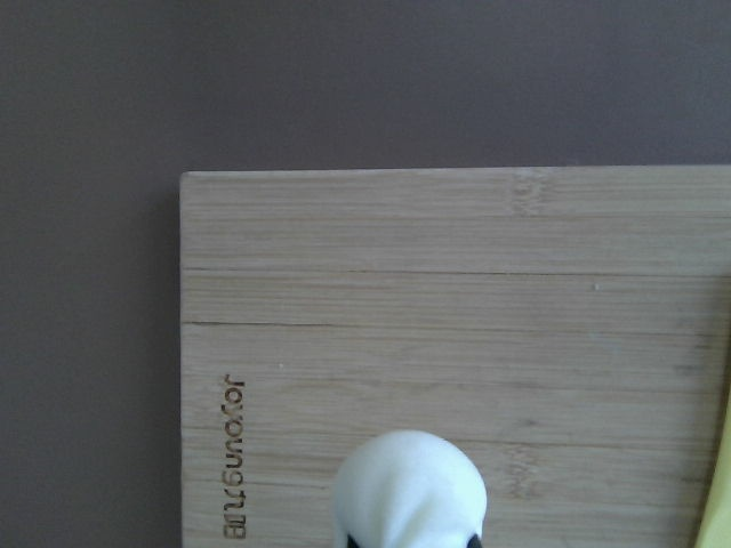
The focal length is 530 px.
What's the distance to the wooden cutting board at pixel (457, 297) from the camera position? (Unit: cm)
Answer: 21.1cm
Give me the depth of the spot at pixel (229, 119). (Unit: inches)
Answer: 9.3in
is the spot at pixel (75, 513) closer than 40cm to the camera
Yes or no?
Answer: Yes
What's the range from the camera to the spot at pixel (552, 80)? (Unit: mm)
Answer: 221mm
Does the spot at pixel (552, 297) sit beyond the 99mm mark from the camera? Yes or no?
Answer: Yes
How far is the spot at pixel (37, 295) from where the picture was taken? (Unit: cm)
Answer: 25.0cm
